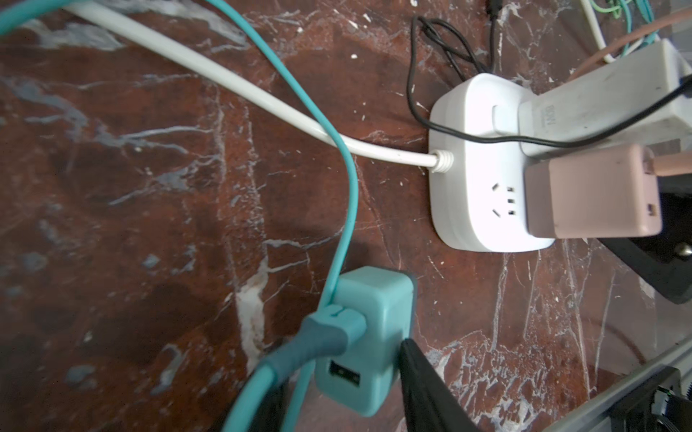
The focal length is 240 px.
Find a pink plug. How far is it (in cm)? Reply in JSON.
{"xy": [591, 194], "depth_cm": 11.9}
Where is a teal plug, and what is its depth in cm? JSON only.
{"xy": [370, 337], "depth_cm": 8.4}
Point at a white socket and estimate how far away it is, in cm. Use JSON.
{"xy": [471, 194], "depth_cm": 12.8}
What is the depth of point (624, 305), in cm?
28.5
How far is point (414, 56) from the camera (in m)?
0.150
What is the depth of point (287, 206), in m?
0.114
